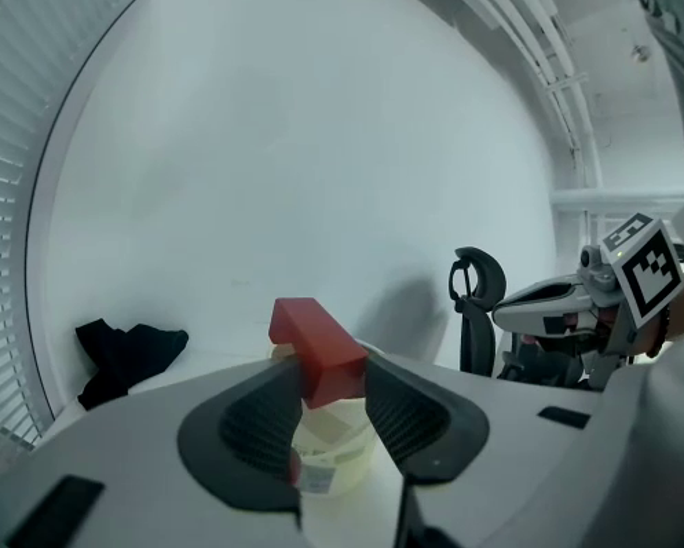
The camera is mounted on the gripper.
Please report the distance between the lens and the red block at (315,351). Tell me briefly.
Roughly 10.4 centimeters.
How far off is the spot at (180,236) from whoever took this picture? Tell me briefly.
Depth: 41.9 centimeters.
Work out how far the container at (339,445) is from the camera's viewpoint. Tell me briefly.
I'd estimate 19.4 centimeters.
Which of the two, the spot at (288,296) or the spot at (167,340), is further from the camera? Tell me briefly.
The more distant is the spot at (288,296).
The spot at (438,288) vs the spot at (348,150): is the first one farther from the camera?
yes
